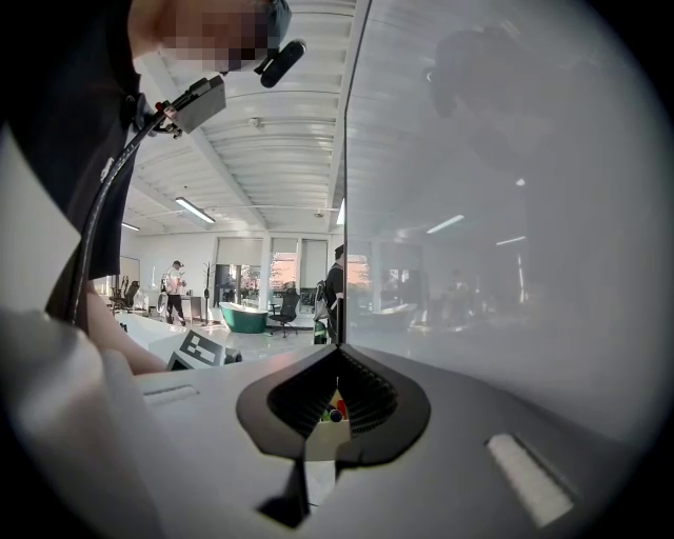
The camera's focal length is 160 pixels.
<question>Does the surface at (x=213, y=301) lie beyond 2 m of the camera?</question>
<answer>yes</answer>
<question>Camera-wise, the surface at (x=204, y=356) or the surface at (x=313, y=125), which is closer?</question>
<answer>the surface at (x=204, y=356)</answer>
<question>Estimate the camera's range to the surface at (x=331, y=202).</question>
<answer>about 2.62 m</answer>
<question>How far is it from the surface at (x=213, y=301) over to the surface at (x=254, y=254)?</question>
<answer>about 1.57 m</answer>
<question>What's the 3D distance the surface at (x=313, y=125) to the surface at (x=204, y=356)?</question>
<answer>about 2.04 m</answer>
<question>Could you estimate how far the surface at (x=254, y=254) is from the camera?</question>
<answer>about 3.43 m</answer>
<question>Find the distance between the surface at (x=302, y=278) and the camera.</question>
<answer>about 3.62 m</answer>
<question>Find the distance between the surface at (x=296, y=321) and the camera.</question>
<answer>about 3.58 m</answer>
